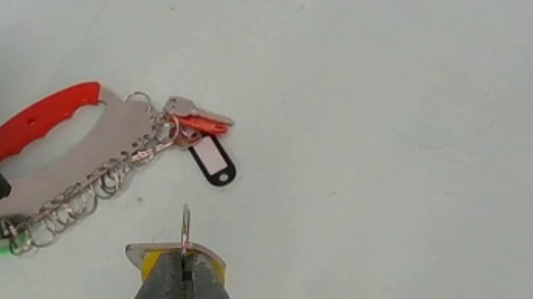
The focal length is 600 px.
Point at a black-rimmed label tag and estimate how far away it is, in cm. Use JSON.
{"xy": [214, 161], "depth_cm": 42.9}
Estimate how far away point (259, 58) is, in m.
0.475
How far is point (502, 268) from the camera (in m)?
0.378
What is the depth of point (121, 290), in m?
0.388
